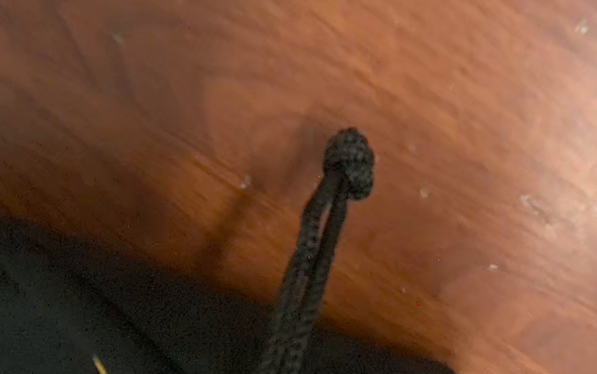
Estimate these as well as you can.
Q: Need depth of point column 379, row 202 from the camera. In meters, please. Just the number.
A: 0.118
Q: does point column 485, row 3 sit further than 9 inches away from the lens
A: no
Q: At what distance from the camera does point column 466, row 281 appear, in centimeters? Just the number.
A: 11.7
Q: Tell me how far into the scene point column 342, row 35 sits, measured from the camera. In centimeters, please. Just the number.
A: 10.9
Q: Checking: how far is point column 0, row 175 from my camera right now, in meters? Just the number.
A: 0.147
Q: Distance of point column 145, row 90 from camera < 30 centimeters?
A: yes
